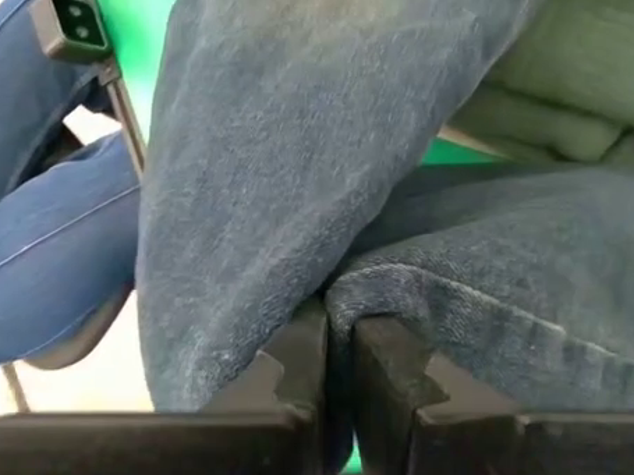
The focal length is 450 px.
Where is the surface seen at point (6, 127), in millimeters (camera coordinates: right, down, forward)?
(-424, -150, 590)

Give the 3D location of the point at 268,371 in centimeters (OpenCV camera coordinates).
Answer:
(-0.7, 1.9, 6.4)

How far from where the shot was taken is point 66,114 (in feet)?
2.066

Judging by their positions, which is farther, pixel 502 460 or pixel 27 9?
pixel 27 9

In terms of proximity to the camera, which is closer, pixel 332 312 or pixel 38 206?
pixel 332 312

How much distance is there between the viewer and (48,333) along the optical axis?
597mm

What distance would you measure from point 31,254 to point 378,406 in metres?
0.602

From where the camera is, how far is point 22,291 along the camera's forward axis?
55.4 centimetres

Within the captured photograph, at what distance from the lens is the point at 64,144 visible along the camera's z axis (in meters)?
0.646

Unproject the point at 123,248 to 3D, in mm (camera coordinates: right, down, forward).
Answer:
(-253, 15, 575)

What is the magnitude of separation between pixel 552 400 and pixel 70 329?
65.0 centimetres

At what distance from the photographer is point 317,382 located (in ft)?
0.206

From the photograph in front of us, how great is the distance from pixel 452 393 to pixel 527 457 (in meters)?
0.020

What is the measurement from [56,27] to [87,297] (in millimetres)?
357

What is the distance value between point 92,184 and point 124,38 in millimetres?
243

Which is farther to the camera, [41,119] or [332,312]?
[41,119]

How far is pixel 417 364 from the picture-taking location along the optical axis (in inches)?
2.70

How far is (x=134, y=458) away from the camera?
3.4cm

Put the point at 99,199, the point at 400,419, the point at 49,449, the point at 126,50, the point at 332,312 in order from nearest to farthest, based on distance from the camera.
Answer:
the point at 49,449, the point at 400,419, the point at 332,312, the point at 126,50, the point at 99,199

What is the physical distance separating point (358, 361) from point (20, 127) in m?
0.686

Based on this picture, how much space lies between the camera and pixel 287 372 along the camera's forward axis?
0.064 m

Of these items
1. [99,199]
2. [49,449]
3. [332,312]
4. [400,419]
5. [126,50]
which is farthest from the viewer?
[99,199]

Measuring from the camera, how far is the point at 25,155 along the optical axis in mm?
609
